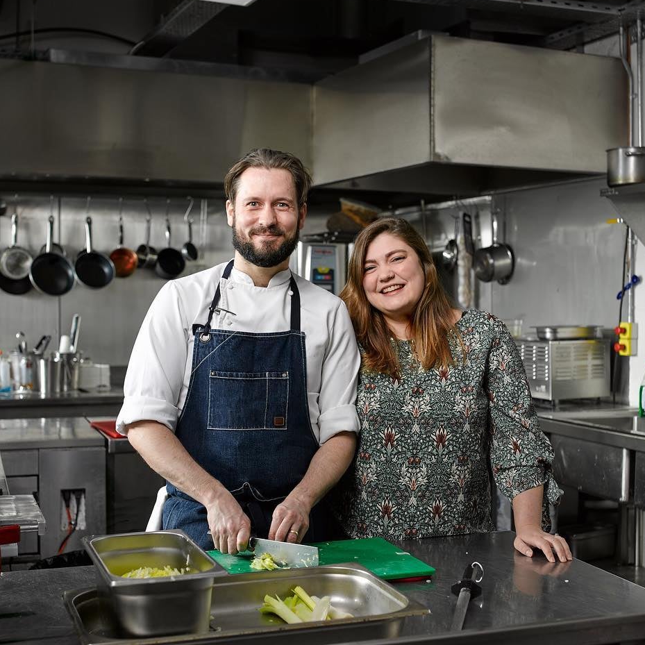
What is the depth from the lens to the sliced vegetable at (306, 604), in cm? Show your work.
Edge pixels: (260, 610), (351, 616)
Real size across the line of sight: about 15.4 cm
Apparent size = sqrt((351 - 260)^2 + (616 - 610)^2) = 91 px
Focal length: about 950 px
Distance = focal length * real size / apparent size = 950 * 15.4 / 91 = 160.8 cm
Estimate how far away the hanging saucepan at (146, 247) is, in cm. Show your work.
Edge pixels: (146, 216), (154, 267)
Real size across the line of sight: about 34.0 cm
Apparent size = sqrt((154 - 146)^2 + (267 - 216)^2) = 52 px
Distance = focal length * real size / apparent size = 950 * 34.0 / 52 = 621.2 cm
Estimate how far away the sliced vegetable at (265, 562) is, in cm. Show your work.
Edge pixels: (250, 566), (280, 566)
Real size across the line of sight: about 5.7 cm
Apparent size = 280 - 250 = 30 px
Distance = focal length * real size / apparent size = 950 * 5.7 / 30 = 180.5 cm
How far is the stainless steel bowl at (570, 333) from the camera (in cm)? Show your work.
Edge pixels: (536, 333), (599, 332)
Real size across the line of sight: about 31.0 cm
Apparent size = sqrt((599 - 536)^2 + (333 - 332)^2) = 63 px
Distance = focal length * real size / apparent size = 950 * 31.0 / 63 = 467.5 cm
